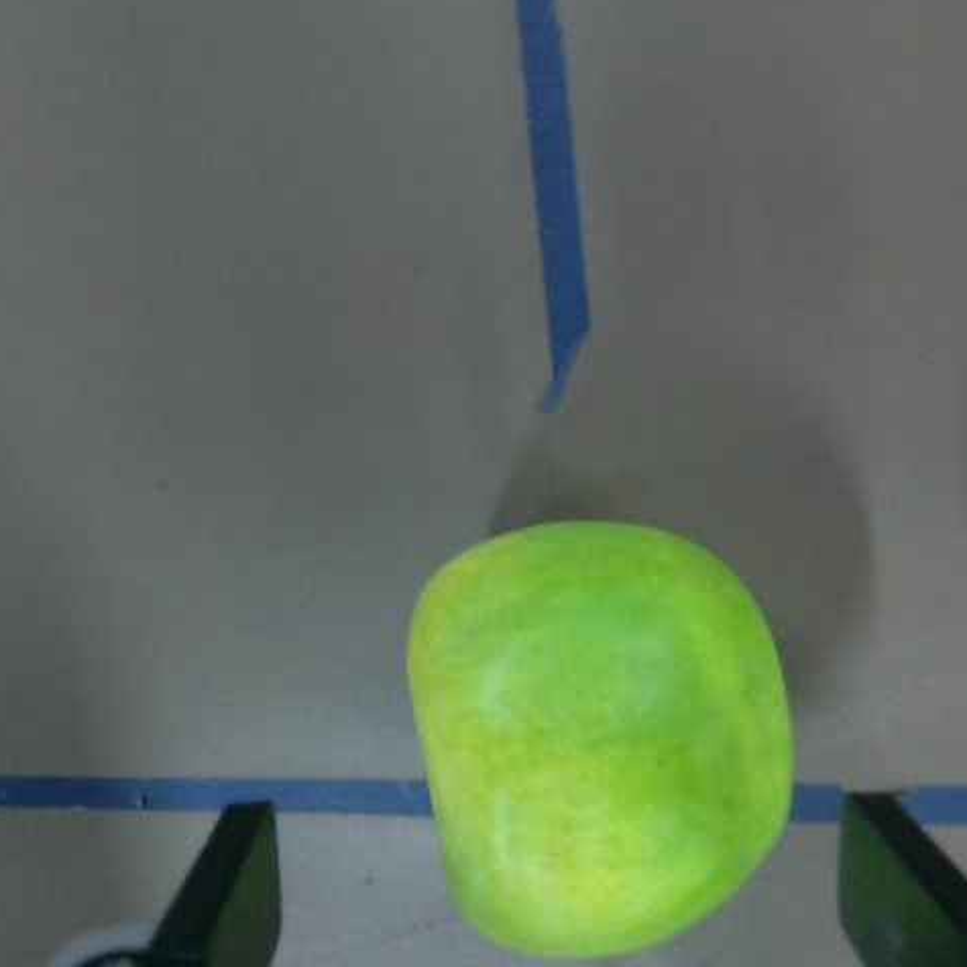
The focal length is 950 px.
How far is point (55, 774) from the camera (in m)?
0.281
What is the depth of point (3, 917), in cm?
29.6
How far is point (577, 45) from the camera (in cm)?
21.2
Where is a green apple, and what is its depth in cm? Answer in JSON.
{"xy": [597, 693], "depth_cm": 19.2}
